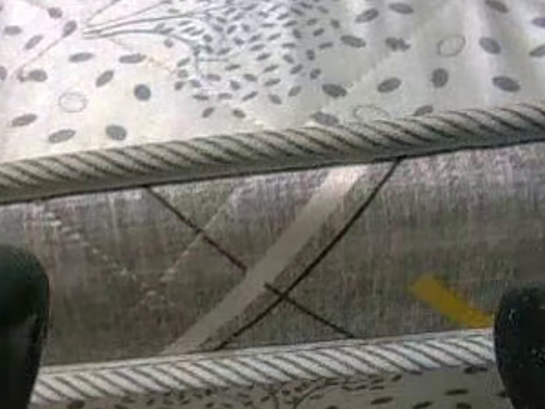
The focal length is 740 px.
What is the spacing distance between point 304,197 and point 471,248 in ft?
0.169

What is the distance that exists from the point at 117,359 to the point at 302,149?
0.300ft

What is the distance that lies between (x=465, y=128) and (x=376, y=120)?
2.5 cm

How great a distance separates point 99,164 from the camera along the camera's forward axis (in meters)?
0.212

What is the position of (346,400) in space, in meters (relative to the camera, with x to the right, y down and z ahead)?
(0.027, 0.073, 0.272)

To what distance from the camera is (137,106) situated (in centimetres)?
23.4

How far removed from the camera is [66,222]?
0.708ft

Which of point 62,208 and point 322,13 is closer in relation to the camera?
point 62,208

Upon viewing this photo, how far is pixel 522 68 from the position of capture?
23.2 centimetres

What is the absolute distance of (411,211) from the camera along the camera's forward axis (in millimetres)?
215

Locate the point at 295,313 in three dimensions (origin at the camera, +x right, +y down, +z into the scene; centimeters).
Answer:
(0.7, 3.4, 22.9)

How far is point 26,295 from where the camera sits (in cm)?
9.1

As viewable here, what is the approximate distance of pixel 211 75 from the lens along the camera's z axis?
240 mm

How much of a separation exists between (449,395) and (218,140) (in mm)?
135

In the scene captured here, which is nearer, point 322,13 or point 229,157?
point 229,157

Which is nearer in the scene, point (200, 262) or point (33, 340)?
point (33, 340)

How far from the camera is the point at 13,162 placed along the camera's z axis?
0.701 feet

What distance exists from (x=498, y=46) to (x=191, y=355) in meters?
0.138

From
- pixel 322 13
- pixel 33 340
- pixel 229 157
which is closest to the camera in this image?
pixel 33 340

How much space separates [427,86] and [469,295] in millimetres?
65

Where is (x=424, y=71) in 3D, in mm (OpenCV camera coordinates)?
(47, -41, 235)

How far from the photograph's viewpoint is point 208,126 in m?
0.228

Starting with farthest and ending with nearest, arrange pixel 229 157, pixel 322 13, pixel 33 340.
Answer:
pixel 322 13 > pixel 229 157 > pixel 33 340
